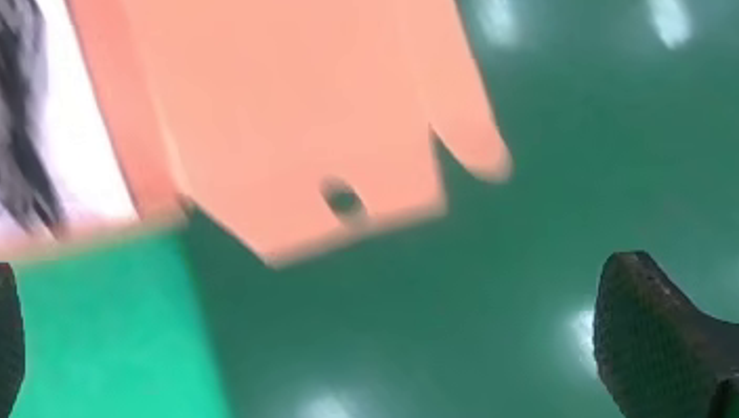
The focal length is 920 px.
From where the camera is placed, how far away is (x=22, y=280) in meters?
0.449

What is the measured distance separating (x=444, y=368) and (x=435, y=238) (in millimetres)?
91

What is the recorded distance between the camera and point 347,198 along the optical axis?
585mm

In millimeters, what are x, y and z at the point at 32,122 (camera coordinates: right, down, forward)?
(-181, -46, 474)

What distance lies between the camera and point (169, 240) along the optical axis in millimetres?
513

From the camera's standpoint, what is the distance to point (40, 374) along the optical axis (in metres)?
0.443

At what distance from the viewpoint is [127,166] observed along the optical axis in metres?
0.504

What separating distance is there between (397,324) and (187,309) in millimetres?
157

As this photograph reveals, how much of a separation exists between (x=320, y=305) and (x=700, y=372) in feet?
1.497

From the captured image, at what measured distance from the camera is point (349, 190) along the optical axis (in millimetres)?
586

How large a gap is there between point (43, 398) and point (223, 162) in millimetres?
171

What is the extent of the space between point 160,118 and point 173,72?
3.2 centimetres

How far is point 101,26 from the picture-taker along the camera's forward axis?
51.0 centimetres

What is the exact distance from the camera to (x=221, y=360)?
1.688 feet

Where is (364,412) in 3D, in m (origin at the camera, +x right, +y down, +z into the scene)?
(-0.005, 0.127, 0.572)

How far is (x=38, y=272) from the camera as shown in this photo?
17.96 inches

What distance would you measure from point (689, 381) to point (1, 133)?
414mm

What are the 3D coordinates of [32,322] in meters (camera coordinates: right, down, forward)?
(-0.172, 0.058, 0.447)
